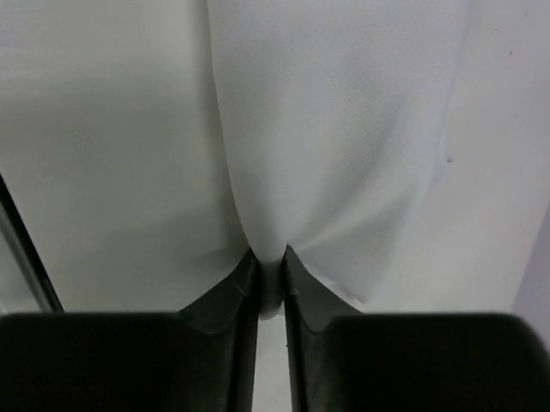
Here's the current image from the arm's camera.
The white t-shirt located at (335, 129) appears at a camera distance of 14.5 cm.
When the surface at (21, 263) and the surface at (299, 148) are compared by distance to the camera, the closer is the surface at (21, 263).
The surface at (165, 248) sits 12.5 cm from the camera.
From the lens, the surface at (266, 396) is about 20.3 cm away.
